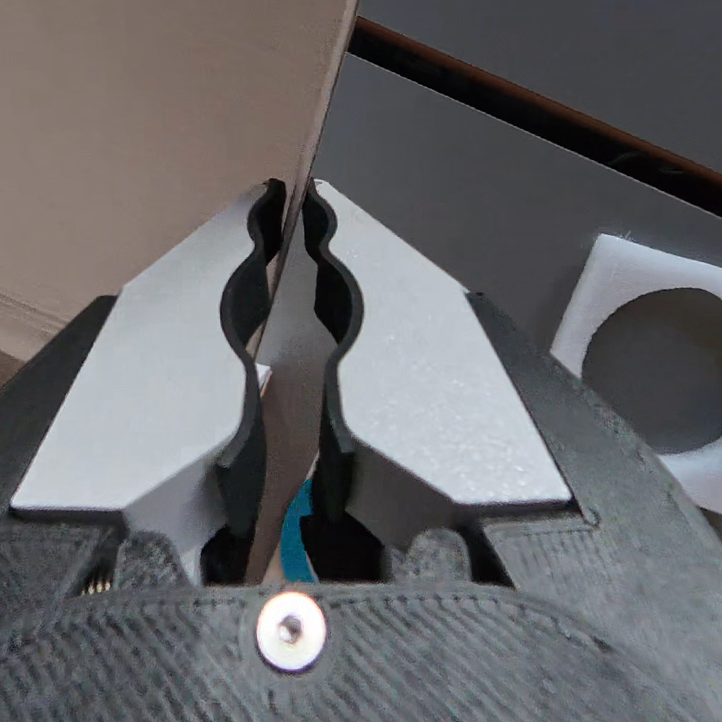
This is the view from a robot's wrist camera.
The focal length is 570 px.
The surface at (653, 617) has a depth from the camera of 6.5 cm.
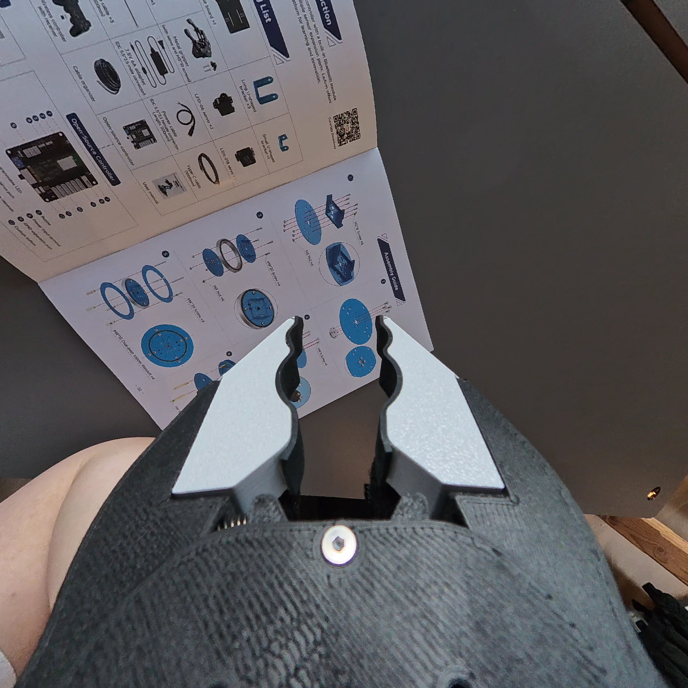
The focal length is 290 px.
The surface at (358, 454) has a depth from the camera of 35.2 cm.
